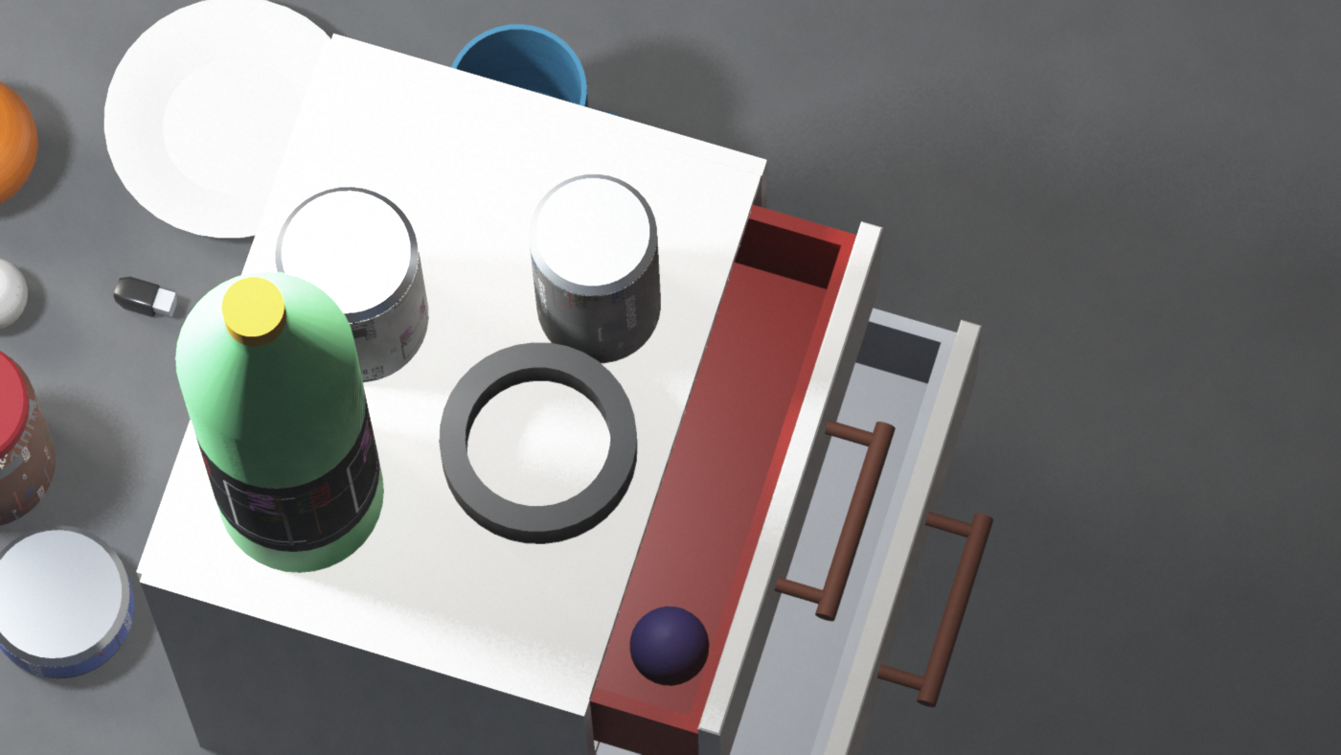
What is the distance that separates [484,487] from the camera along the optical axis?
123.35 inches

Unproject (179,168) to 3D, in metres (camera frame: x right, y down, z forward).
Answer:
(-0.293, -0.125, 3.587)

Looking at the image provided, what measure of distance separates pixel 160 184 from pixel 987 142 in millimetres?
494

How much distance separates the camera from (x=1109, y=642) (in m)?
3.494

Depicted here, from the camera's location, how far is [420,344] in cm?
317.4

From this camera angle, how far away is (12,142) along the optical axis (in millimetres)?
3530

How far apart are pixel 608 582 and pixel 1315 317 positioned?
60.0 centimetres

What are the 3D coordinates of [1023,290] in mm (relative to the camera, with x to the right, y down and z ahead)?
(209, -51, 3560)

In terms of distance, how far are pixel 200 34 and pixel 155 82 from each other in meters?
0.040

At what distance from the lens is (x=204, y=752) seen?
3.482 meters

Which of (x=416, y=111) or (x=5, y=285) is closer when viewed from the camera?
(x=416, y=111)

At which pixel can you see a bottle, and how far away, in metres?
(282, 421), 2.915 metres

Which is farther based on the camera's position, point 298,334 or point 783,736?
point 783,736

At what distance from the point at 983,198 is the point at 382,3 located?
0.382m

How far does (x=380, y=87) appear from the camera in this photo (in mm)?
3227

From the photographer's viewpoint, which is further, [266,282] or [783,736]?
[783,736]

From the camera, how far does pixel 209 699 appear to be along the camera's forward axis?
11.017ft

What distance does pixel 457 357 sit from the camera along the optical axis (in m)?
3.180
